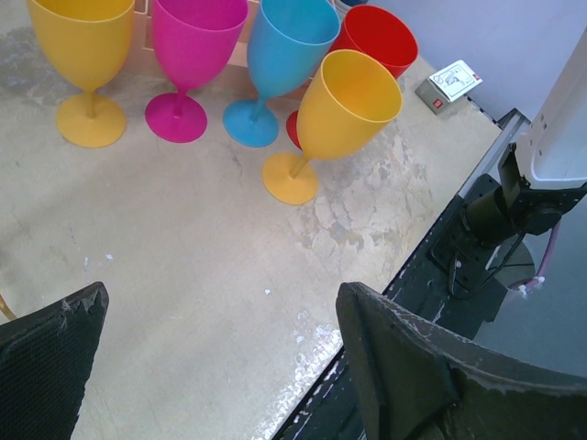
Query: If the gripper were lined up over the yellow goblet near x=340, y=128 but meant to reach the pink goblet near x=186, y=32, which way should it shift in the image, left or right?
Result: left
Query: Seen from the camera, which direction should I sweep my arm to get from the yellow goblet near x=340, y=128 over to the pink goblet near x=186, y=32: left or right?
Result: left
